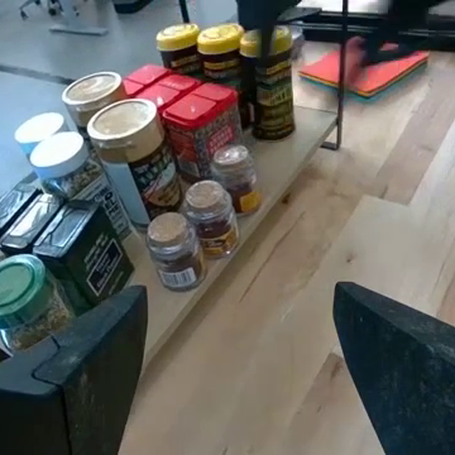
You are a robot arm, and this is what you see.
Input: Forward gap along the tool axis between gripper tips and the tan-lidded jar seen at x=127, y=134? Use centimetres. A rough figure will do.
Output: Something like 22 centimetres.
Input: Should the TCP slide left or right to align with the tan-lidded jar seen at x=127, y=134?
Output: I'm going with left.
